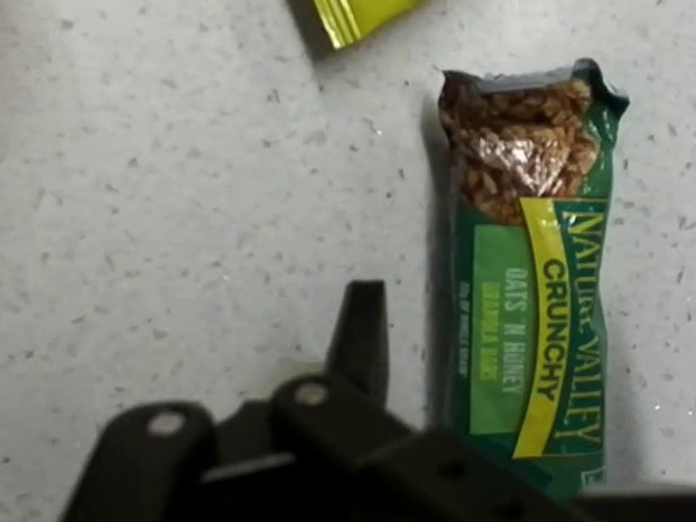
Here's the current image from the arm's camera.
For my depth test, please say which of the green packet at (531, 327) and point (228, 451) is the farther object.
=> green packet at (531, 327)
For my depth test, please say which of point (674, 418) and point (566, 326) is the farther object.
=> point (674, 418)
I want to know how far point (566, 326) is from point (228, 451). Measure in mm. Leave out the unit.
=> 119
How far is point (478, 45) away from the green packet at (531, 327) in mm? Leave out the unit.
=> 78
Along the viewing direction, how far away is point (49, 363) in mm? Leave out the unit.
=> 226
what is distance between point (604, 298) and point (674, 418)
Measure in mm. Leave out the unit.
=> 44
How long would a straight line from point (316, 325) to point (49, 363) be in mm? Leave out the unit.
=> 69
